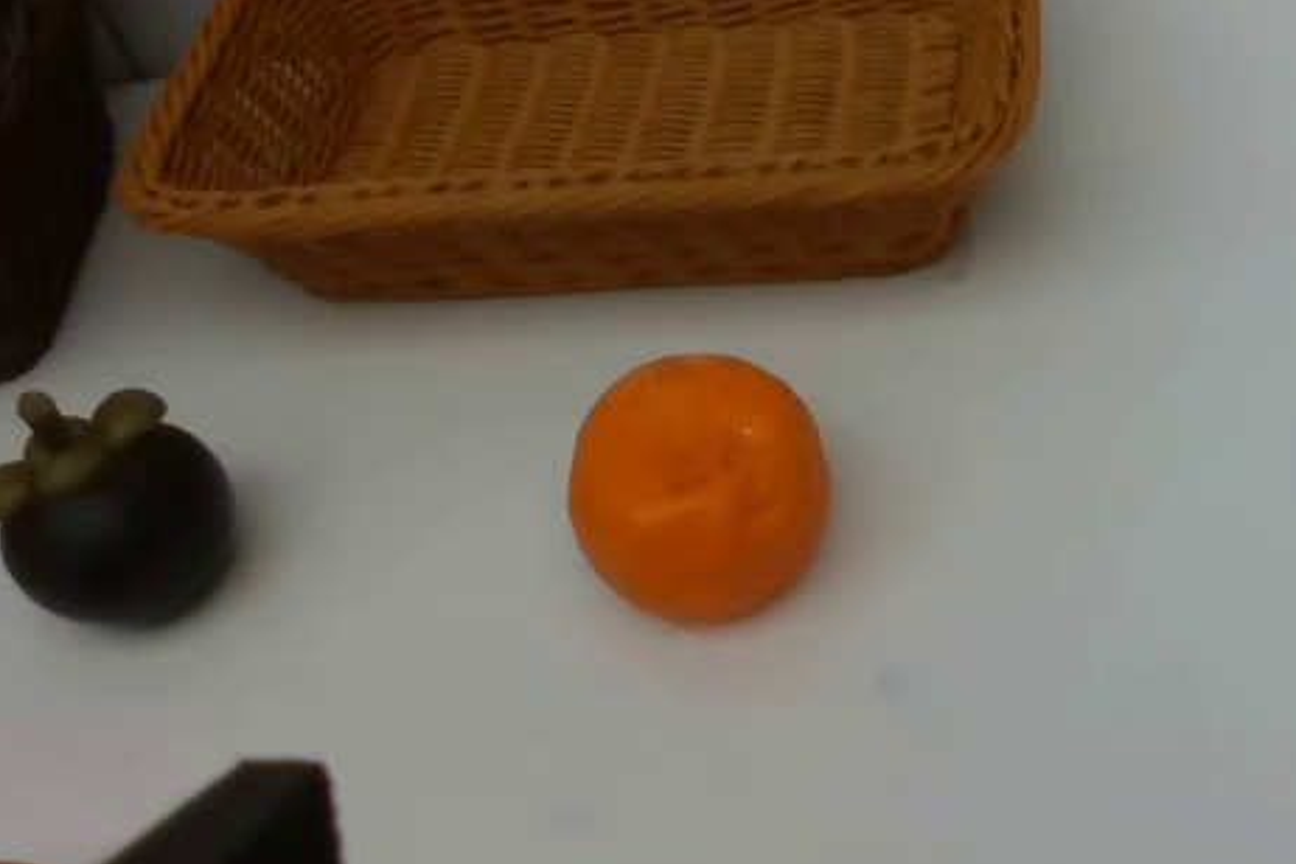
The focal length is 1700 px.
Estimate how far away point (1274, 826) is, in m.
0.413
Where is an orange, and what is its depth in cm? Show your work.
Location: (697, 478)
Edge pixels: (698, 354), (698, 624)
Size in pixels = 624 - 354 = 270 px
Physical size ≈ 7.4 cm
Distance = focal length × physical size / size in pixels = 1700 × 7.4 / 270 = 46.6 cm
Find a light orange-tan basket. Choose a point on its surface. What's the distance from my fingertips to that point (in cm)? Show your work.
Where the fingertips would meet: at (927, 820), depth ≈ 12.0 cm
Light orange-tan basket: at (697, 71), depth ≈ 65.0 cm
Forward = object depth - fingertip depth = 65.0 - 12.0 = 53.0 cm
Right of the fingertips ≈ -7.7 cm
Down from the fingertips ≈ -15.3 cm
Straight-line distance = √(forward² + right² + down²) = √(53.0² + (-7.7)² + (-15.3)²) = 55.7 cm
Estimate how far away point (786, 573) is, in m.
0.460
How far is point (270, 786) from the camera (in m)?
0.110
